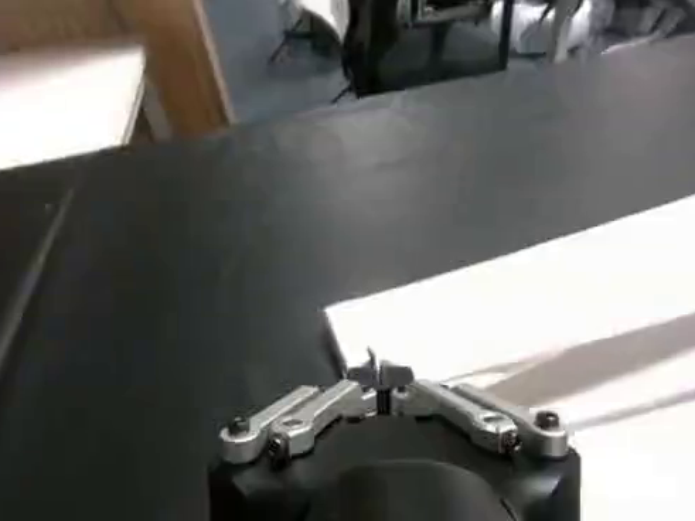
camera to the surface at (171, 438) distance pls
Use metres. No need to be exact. 0.28
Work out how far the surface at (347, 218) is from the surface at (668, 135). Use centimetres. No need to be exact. 34
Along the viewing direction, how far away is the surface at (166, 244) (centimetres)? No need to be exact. 42
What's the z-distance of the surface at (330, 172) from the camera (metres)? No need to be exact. 0.48
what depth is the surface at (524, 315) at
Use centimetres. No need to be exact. 30
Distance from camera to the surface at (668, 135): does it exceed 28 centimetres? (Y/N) Y.
